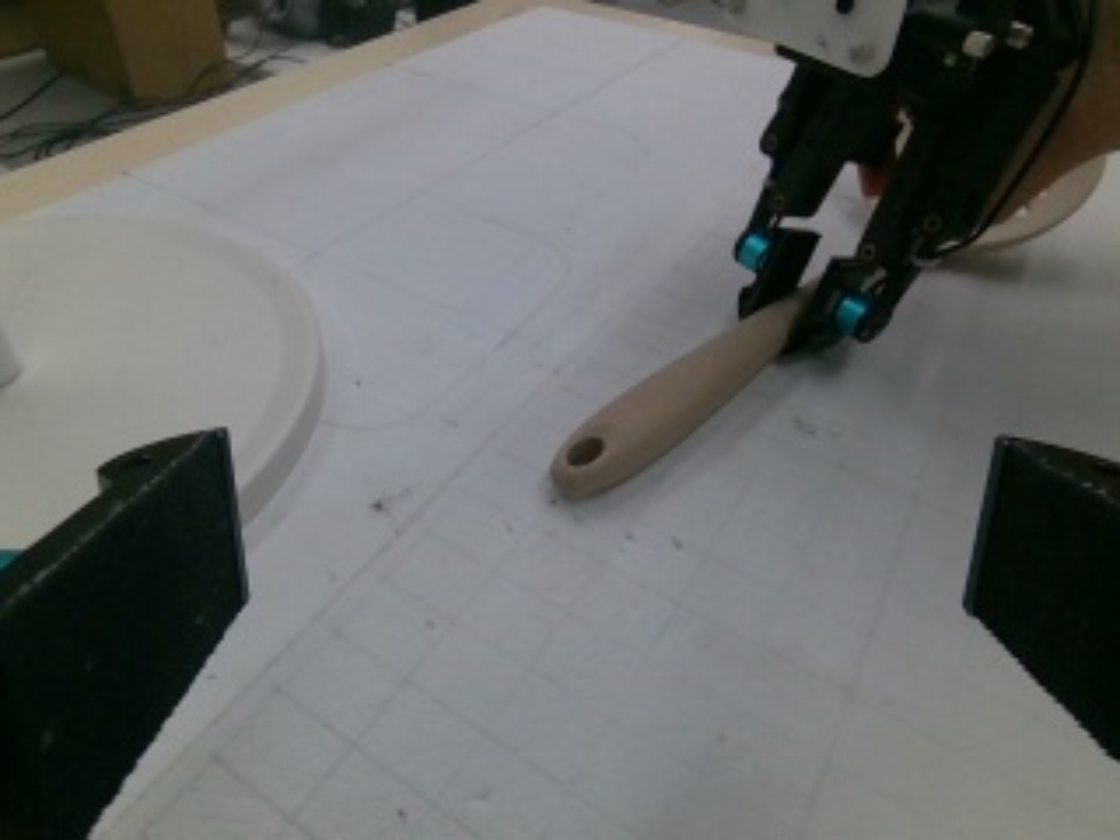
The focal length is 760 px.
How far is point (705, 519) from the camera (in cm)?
23.2
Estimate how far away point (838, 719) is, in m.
0.187
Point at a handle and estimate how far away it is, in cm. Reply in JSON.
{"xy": [656, 414], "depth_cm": 23.8}
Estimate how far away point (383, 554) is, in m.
0.216
